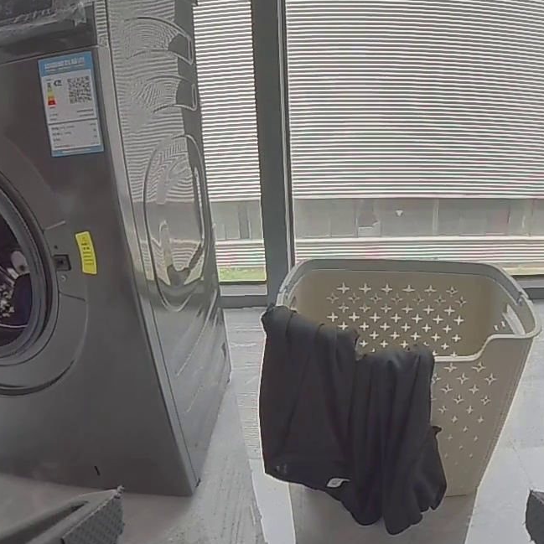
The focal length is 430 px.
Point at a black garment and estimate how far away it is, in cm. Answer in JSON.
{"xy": [348, 427], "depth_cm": 56.9}
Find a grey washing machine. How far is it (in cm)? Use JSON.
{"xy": [7, 124], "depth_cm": 42.3}
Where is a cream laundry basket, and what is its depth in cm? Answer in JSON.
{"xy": [465, 312], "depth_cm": 78.5}
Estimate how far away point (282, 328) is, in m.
0.560
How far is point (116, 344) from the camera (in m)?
0.549
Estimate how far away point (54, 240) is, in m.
0.494
